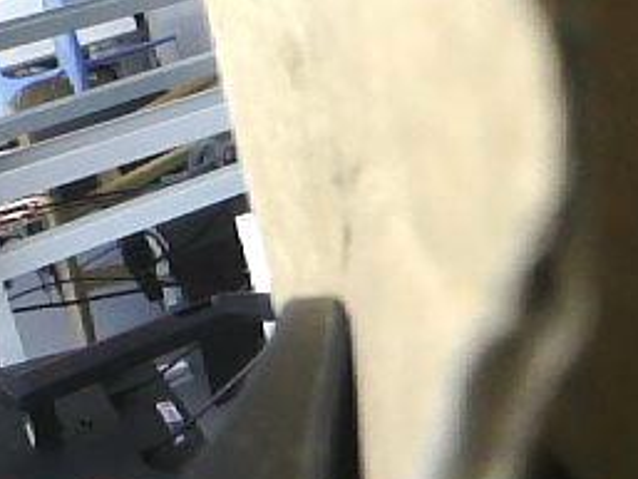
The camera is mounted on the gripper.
Can you estimate how far the point at (219, 259) is from the point at (179, 398)? Report lengths in feet. No need to be exact.
roughly 5 feet
Give me the depth of the point at (214, 234). Report lengths in feet. No need to be exact.
roughly 12 feet
What's the z-distance of the point at (219, 259) from the camera? Report lengths in feet. No need to be exact.
roughly 11 feet
Depth to the point at (65, 378), please. Report lengths in feet. No need to be exact.
roughly 7 feet
I want to know how far the point at (179, 398) is from the camera. Report lengths in feet. No need to be exact.
roughly 7 feet
For this image, determine the depth of the point at (120, 425). Report lengths in feet. No need to be exact.
roughly 7 feet
Please estimate how far the point at (319, 343) lies from the point at (120, 425). Report lengths in feet. No need to be exact.
roughly 6 feet
